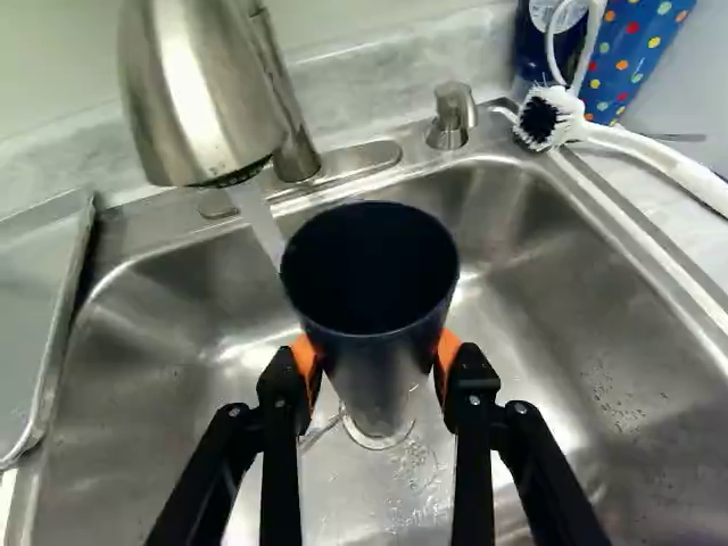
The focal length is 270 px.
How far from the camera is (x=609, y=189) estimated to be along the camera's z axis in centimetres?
28.6

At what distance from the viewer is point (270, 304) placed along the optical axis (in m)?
0.42

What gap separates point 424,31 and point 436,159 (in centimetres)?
15.5

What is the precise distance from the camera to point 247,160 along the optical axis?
0.09m

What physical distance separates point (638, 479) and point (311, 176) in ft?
1.60

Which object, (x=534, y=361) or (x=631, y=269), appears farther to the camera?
(x=534, y=361)

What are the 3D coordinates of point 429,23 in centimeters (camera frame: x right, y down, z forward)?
(6.8, -32.2, 33.0)

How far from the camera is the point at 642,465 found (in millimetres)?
275

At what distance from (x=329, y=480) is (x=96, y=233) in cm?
43.8

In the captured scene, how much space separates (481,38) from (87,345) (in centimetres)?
57.6

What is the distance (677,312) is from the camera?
0.719ft

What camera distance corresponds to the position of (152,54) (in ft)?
0.26

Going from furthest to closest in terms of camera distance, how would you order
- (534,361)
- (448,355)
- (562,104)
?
(534,361), (562,104), (448,355)

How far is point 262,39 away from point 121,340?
0.33 meters

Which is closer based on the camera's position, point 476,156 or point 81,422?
point 81,422

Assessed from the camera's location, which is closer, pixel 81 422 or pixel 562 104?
pixel 81 422

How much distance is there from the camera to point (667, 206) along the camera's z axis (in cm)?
26.6

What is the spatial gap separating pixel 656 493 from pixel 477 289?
30.0cm

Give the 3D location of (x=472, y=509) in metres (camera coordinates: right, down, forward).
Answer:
(0.031, 0.070, 0.083)

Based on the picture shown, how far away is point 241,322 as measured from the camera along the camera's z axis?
43.0 cm

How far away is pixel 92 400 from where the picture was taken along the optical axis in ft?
0.83

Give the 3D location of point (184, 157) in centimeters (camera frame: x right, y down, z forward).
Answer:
(-5.9, -3.9, 8.4)

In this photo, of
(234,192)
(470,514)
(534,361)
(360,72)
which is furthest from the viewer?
(534,361)
